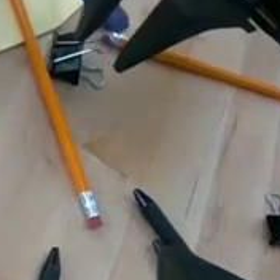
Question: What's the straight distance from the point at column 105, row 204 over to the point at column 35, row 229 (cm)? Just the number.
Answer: 4.8

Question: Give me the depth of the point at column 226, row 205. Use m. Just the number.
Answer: 0.348

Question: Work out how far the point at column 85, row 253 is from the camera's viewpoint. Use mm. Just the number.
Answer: 269

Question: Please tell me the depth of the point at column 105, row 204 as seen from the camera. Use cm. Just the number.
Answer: 29.2

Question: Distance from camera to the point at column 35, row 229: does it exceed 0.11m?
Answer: yes

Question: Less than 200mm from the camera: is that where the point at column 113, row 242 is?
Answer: no

